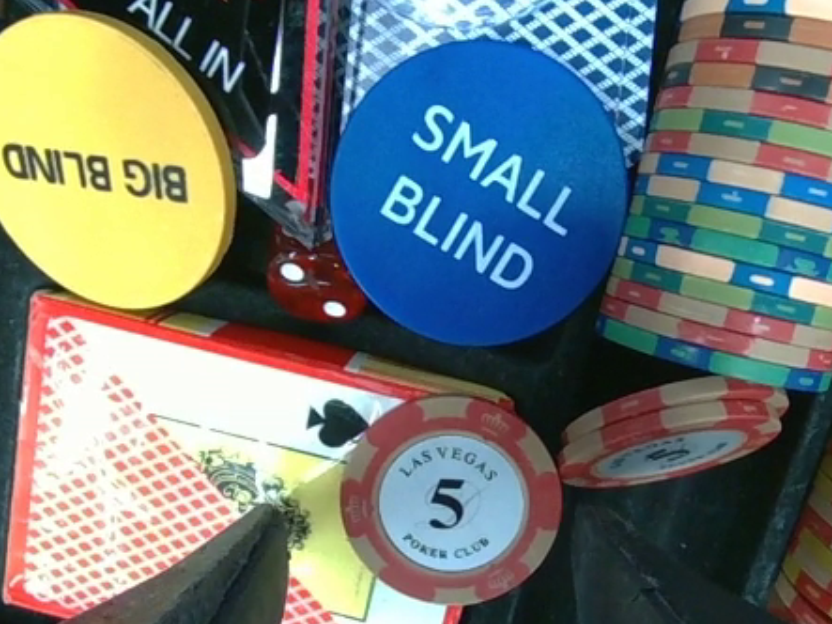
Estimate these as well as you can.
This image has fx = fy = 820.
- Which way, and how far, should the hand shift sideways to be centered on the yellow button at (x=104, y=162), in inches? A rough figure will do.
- Left: 2in
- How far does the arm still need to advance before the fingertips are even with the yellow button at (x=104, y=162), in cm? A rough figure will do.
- Approximately 3cm
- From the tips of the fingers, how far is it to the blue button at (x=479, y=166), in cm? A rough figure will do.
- Approximately 6cm
